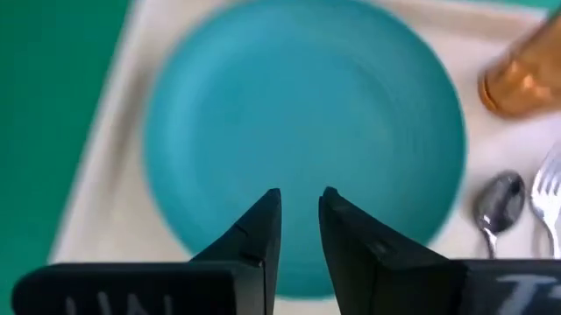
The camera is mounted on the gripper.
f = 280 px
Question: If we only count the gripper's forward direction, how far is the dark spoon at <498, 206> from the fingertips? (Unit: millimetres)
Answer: 110 mm.

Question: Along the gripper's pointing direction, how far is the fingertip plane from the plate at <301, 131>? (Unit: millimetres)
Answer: 144 mm.

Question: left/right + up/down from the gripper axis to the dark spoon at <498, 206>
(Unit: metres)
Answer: 0.172 m to the right; 0.065 m down.

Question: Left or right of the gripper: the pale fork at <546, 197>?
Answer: Right.

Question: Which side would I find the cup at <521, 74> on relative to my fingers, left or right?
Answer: Right.

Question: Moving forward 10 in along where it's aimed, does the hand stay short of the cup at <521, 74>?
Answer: No.

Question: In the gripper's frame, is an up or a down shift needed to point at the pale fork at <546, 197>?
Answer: Down.

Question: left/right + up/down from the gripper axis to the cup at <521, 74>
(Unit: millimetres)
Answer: 180 mm to the right; 39 mm up.

